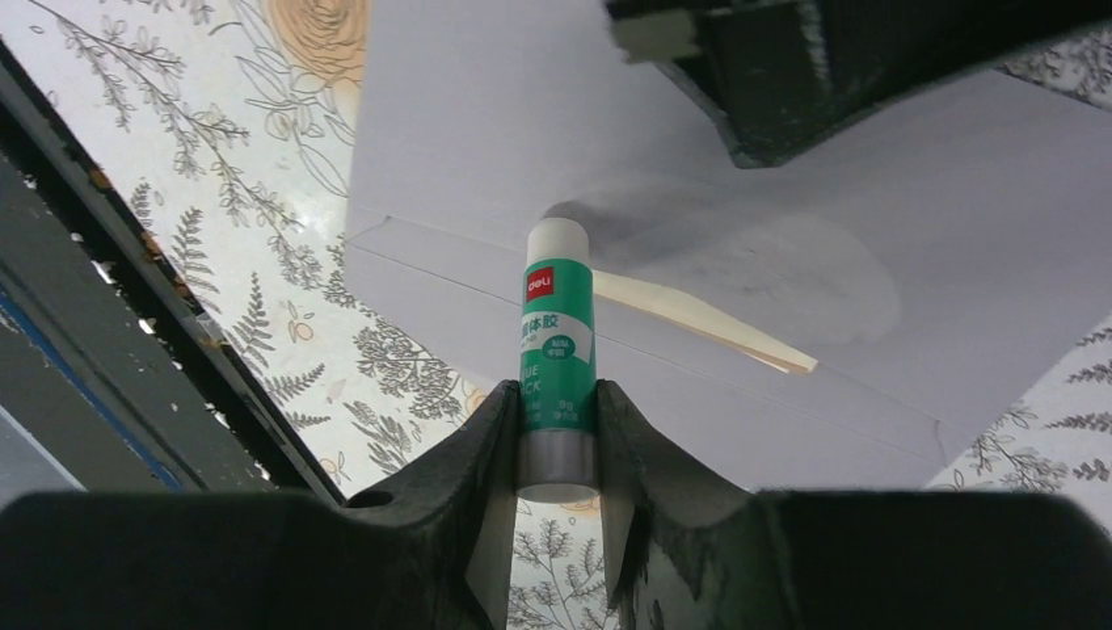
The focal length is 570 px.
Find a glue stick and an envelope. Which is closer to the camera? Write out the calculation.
Glue stick: pixel (557, 452), depth ≈ 12.5 cm
Envelope: pixel (909, 252), depth ≈ 15.9 cm
Compare the depths: 12.5 < 15.9
Closer to the camera: glue stick
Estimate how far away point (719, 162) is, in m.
0.158
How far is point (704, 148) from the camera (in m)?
0.157
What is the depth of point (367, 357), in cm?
22.0
